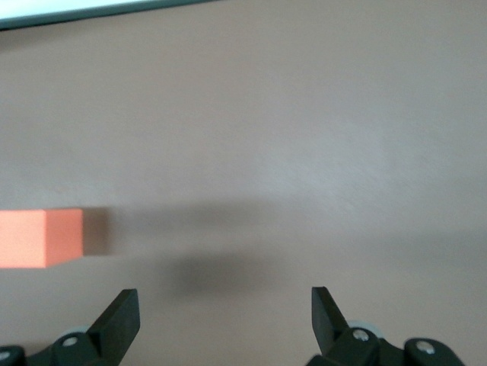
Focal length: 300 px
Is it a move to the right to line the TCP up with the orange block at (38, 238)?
No.

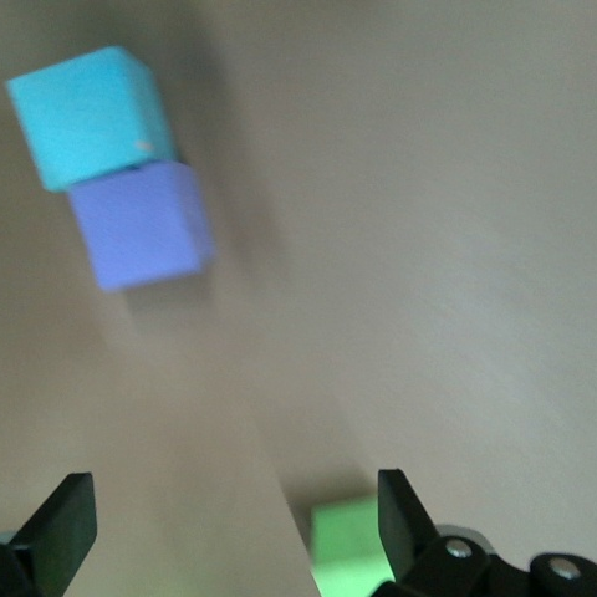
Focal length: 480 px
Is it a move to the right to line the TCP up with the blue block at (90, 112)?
No.

